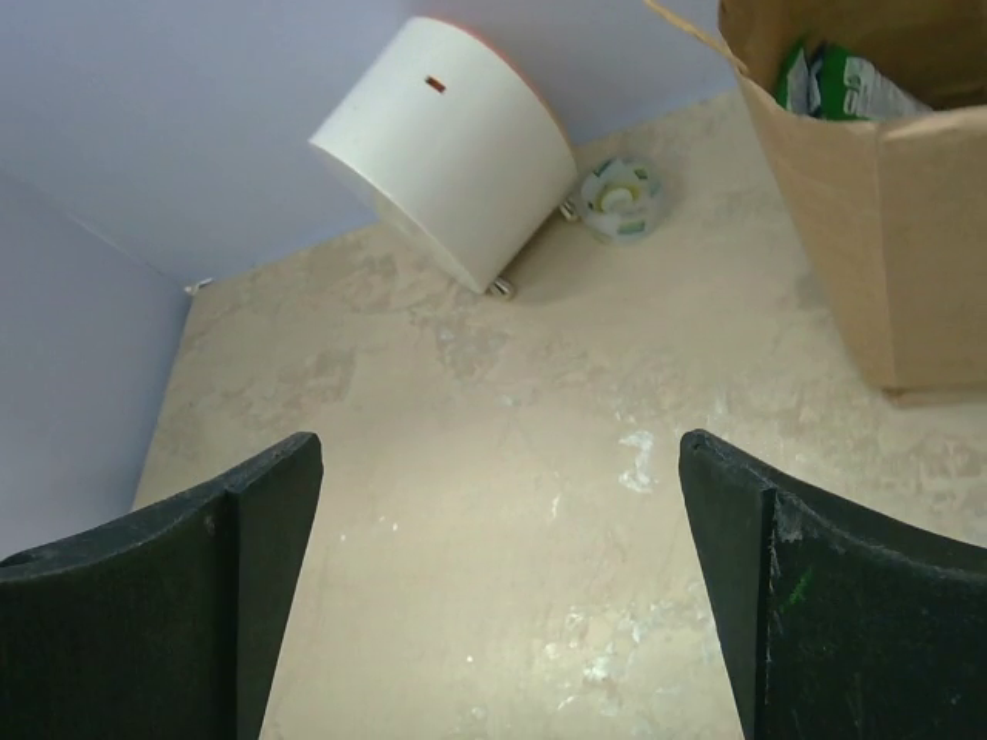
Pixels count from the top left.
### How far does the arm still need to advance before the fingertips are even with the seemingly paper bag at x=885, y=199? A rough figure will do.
Only counting the approach direction, the seemingly paper bag at x=885, y=199 is forward of the fingertip plane by 18 centimetres.

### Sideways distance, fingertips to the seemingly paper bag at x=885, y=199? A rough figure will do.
The horizontal offset in the image from the tool tip to the seemingly paper bag at x=885, y=199 is 19 centimetres to the right.

